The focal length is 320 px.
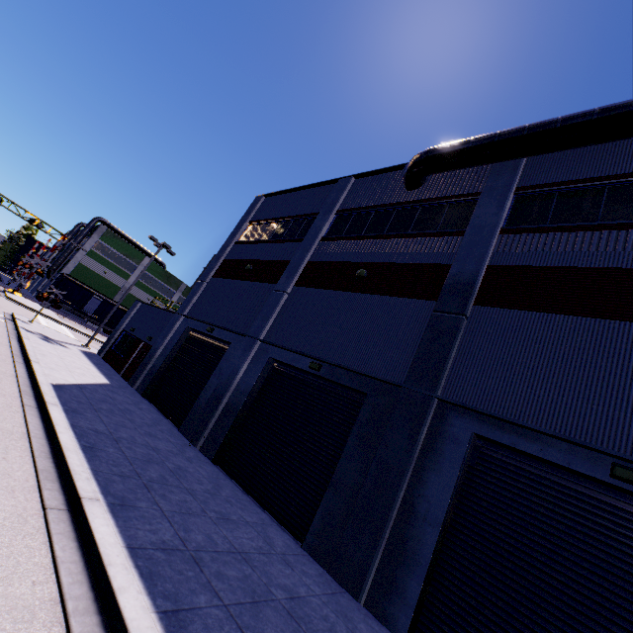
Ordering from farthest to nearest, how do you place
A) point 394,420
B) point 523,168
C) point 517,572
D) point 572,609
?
point 523,168, point 394,420, point 517,572, point 572,609

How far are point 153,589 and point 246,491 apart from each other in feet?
22.3

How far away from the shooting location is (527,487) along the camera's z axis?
6766 millimetres

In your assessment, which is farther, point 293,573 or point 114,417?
point 114,417

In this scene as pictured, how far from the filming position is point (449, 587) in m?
6.62

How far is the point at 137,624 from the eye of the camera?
358 centimetres

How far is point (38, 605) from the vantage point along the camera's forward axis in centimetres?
354

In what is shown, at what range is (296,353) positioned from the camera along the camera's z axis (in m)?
12.3

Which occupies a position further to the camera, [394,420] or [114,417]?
[114,417]

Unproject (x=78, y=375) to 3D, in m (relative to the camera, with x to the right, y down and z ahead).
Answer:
(-10.56, 2.61, 14.05)

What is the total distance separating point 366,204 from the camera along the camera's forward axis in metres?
15.1

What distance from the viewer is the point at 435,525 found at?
7020mm

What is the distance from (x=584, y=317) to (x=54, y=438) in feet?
41.5

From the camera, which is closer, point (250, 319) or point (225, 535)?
point (225, 535)

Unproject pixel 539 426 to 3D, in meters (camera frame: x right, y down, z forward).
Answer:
(4.88, 2.41, 6.93)

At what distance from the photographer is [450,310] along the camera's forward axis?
939 cm

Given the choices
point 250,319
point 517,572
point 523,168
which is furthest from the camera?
point 250,319

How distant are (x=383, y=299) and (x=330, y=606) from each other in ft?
27.6

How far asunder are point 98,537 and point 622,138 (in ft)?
48.7

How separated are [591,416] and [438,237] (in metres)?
7.05

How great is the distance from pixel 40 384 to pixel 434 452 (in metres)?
12.0

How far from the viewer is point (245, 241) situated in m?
20.3

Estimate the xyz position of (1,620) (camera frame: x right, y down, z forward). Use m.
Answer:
(-3.19, 3.08, 3.20)
